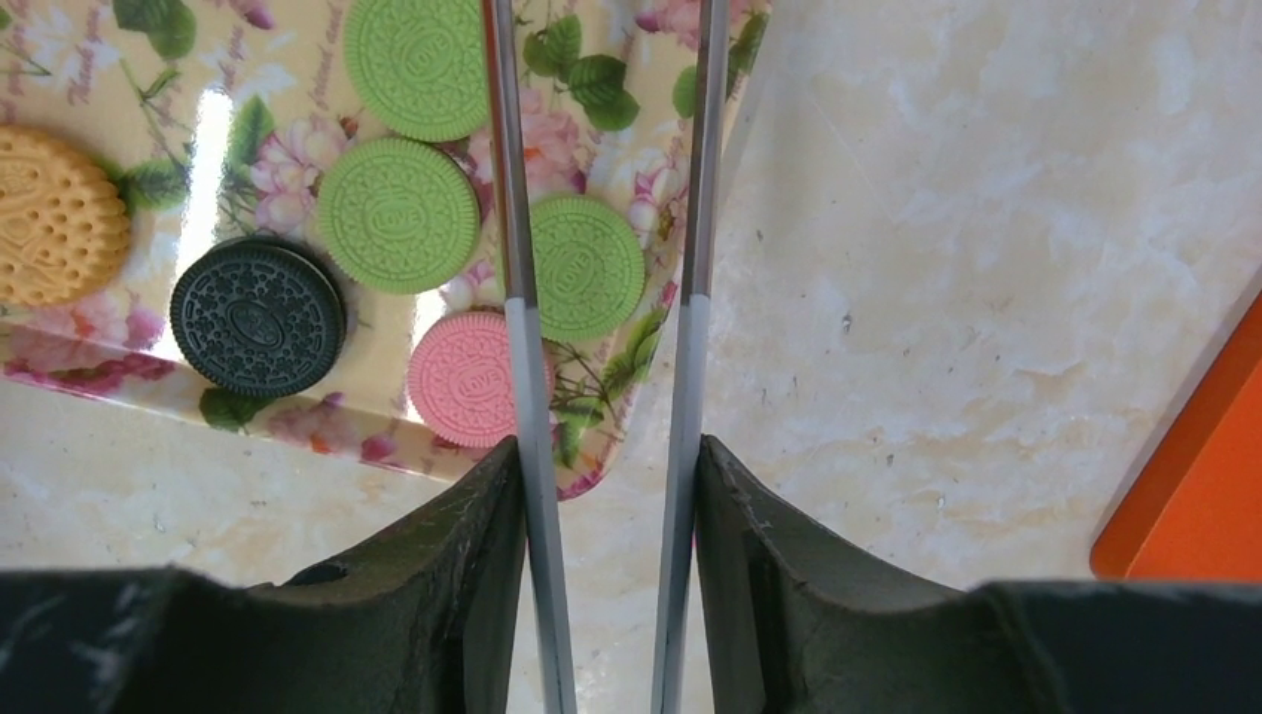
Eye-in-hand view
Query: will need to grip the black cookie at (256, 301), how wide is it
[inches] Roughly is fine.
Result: 2 inches
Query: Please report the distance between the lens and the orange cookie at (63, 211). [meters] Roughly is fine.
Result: 0.17 meters
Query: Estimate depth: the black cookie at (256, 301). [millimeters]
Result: 181 millimeters
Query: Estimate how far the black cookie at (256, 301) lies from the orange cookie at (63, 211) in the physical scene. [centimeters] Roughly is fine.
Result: 5 centimeters
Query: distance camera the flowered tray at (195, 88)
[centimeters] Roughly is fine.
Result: 18 centimeters
